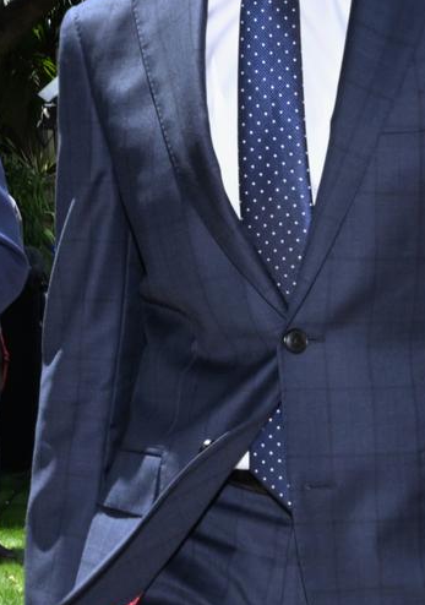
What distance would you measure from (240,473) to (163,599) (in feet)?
0.70

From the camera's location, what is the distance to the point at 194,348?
259cm

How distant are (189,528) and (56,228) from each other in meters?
0.55

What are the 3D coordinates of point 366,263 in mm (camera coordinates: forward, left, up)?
(2404, -198, 49)

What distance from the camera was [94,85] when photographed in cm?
277

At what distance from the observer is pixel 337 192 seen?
7.92ft

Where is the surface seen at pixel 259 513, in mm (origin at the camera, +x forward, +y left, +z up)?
(2494, -62, -278)

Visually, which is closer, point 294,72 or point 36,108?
point 294,72

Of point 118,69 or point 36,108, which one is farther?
point 36,108

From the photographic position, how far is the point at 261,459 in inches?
98.2

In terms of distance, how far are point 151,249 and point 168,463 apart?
30 cm

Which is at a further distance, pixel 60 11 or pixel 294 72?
pixel 60 11

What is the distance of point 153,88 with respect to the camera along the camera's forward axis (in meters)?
2.64

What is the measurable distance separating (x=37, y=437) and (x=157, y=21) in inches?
24.9

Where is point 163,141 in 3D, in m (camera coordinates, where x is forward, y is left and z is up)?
(2.60, 0.07, 0.22)

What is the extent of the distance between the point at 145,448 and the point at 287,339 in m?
0.30

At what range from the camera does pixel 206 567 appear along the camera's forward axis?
2.54 meters

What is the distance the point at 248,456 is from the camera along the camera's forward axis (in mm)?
2509

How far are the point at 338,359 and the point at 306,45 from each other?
469mm

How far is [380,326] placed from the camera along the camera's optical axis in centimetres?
242

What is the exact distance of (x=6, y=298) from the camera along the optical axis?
9.96ft
